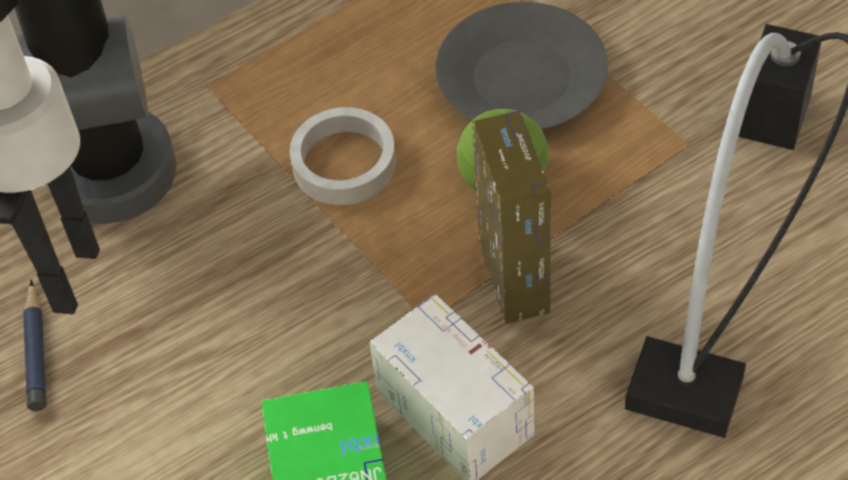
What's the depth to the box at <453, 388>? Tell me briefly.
I'd estimate 131cm.

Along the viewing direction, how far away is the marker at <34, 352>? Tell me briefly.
143cm from the camera.

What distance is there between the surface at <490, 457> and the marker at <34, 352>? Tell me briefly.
Roughly 40cm.

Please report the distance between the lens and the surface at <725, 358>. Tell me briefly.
137cm or so.

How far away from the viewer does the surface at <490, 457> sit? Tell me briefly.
134cm or so.

